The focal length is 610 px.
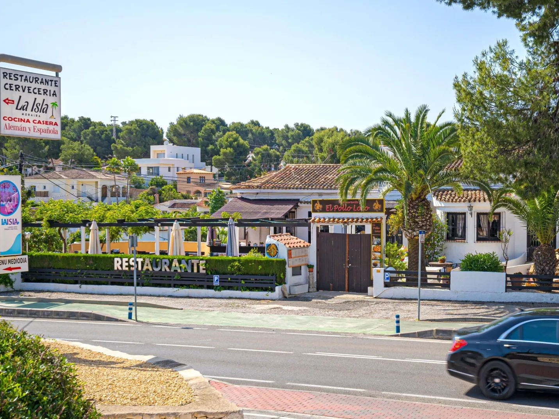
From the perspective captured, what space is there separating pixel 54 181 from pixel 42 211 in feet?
136

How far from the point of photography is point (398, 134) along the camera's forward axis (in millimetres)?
23012

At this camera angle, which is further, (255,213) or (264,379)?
(255,213)

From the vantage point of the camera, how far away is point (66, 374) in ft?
20.8

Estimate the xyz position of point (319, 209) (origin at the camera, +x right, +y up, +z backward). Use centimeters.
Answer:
(163, -1, -2448)

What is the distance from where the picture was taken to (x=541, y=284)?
20911mm

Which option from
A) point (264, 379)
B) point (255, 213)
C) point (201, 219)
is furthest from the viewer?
point (255, 213)

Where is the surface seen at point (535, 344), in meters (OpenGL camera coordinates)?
(4.25, -2.25, -10.12)

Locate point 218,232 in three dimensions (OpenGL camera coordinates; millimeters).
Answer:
(-3909, -1501, -38880)

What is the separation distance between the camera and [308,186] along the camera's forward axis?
37.0 m

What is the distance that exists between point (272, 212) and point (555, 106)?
1953 cm

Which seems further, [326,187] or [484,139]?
[326,187]

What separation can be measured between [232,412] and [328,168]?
3370 cm

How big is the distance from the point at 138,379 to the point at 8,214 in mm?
3474

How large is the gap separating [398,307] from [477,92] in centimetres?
750

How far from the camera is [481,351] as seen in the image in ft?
34.0

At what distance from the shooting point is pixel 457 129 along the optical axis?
20489mm

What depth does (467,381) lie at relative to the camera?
1062cm

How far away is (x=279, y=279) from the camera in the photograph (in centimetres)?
2335

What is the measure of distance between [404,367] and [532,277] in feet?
33.4

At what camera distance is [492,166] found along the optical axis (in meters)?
18.2

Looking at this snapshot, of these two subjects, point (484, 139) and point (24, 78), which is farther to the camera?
point (484, 139)

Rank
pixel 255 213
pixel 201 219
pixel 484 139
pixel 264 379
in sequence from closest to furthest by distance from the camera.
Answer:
pixel 264 379 → pixel 484 139 → pixel 201 219 → pixel 255 213
